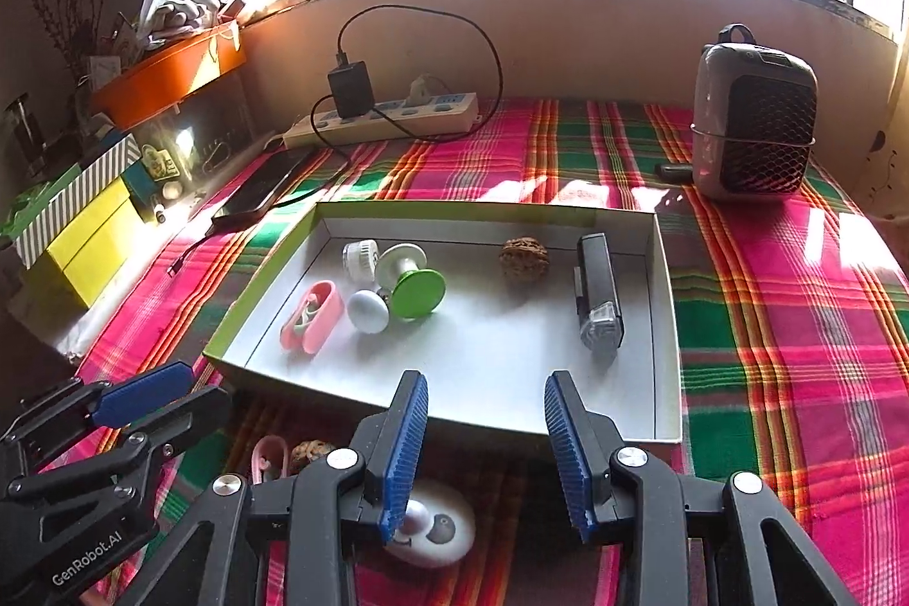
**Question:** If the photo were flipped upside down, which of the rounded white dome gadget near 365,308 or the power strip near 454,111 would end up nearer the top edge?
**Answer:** The rounded white dome gadget

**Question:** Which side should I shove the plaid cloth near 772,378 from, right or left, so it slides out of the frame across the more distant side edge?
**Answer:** Right

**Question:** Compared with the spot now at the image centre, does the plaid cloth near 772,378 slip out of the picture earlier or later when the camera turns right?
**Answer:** Later

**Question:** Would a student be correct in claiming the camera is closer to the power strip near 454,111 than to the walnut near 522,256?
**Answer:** No

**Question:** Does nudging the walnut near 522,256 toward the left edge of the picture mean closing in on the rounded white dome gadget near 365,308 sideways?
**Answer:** Yes

